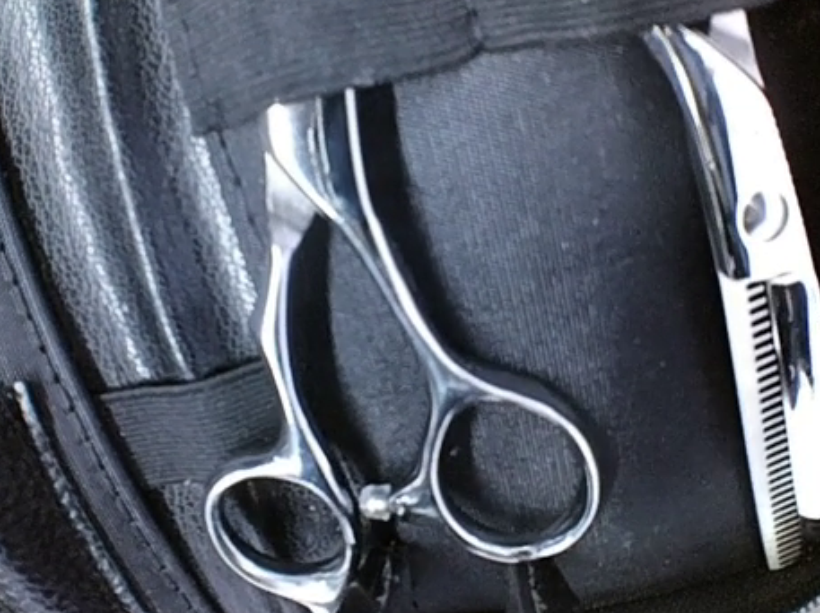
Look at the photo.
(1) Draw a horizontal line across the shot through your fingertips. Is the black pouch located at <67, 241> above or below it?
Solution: In the shot, the black pouch located at <67, 241> is above the fingertips.
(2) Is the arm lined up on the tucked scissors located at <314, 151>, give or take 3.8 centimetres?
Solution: no
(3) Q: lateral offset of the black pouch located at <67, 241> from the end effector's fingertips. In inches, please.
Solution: Around 2.1 inches left.
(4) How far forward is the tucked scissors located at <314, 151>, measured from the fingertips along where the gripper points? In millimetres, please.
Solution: 6 millimetres.
